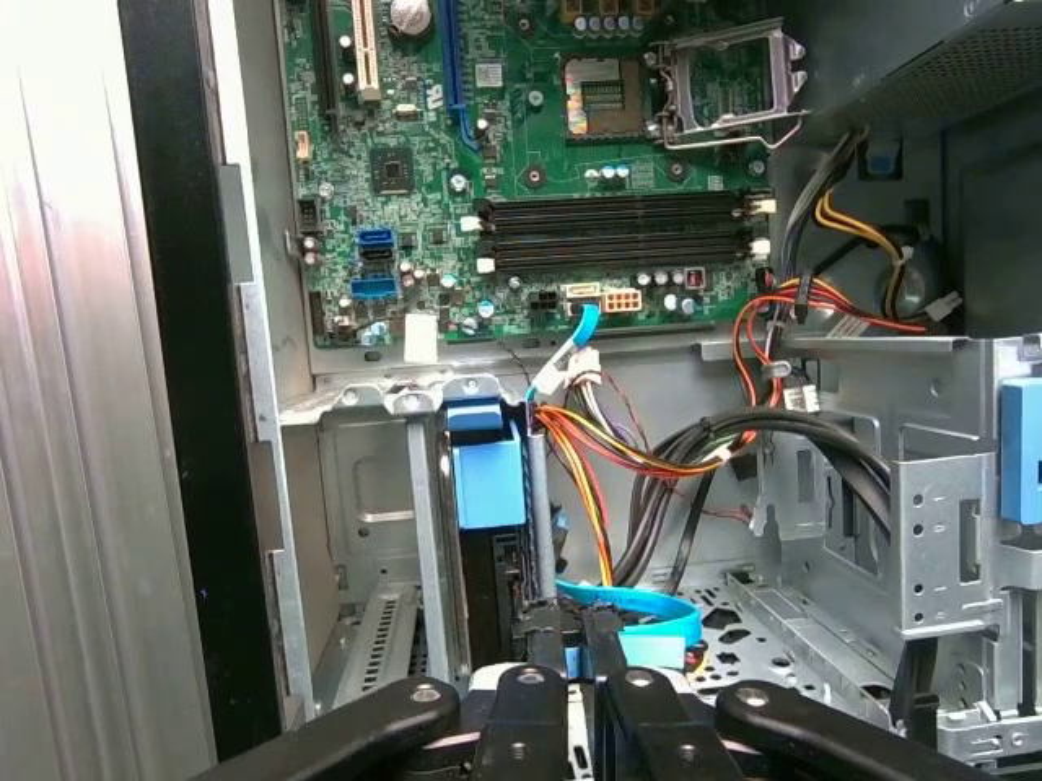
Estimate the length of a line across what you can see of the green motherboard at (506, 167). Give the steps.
Real size ≈ 24.1 cm
Edges: (296, 174), (763, 160)
Size in pixels = √((763 − 296)² + (174 − 160)²) = 467 px
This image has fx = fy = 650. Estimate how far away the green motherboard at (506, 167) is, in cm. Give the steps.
Distance from the camera = focal length × real size / size in pixels = 650 × 24.1 / 467 = 33.5 cm
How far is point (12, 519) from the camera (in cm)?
33.9
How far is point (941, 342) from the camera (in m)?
0.221
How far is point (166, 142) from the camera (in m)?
0.165
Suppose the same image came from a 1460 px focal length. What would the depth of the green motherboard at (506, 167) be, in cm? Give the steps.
Distance from the camera = focal length × real size / size in pixels = 1460 × 24.1 / 467 = 75.3 cm
